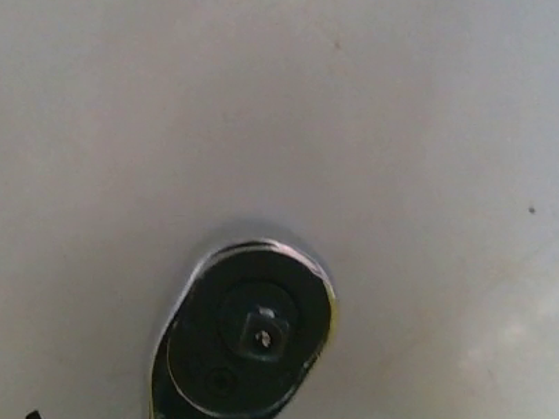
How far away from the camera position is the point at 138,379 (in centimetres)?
10.1

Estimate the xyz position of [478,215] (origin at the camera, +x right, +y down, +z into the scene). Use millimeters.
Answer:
(35, 1, 99)

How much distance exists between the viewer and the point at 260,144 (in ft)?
0.313

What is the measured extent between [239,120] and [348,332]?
44 millimetres

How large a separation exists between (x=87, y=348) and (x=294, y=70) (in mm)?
64

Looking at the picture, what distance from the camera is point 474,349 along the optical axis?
104mm

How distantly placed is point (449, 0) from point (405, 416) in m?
0.076

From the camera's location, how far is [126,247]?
0.318 feet

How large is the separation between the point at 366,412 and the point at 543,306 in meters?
0.038

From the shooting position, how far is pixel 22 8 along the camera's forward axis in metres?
0.090

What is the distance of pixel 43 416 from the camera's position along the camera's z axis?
102mm

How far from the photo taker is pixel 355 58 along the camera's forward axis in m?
0.094

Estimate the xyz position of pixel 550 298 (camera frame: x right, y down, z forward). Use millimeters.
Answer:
(50, 17, 103)

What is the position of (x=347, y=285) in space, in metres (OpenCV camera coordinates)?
(0.012, 0.014, 0.100)

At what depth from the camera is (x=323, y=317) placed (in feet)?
0.282

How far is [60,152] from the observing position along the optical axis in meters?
0.094

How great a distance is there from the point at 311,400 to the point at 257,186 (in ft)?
0.140

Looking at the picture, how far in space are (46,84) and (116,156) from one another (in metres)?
0.017
